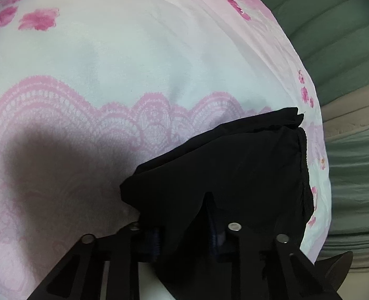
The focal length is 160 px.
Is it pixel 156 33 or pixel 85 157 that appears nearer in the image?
pixel 85 157

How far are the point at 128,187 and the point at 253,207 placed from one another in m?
0.117

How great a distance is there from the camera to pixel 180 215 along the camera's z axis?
0.090m

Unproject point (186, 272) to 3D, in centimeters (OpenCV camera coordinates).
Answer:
(0.2, 8.4, 8.9)

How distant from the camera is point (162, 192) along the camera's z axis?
0.089m

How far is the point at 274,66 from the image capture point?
0.232m

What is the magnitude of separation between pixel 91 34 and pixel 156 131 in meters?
0.083

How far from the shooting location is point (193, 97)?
116mm

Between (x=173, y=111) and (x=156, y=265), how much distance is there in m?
0.103

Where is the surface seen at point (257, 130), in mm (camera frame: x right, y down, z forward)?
(73, -20, 150)

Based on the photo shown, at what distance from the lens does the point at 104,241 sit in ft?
0.210

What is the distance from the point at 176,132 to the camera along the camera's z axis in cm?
10.4

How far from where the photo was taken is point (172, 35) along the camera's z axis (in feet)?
0.374

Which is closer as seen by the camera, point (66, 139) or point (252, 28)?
point (66, 139)

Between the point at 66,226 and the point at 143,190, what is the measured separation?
0.050m

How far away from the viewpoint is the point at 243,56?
172 mm
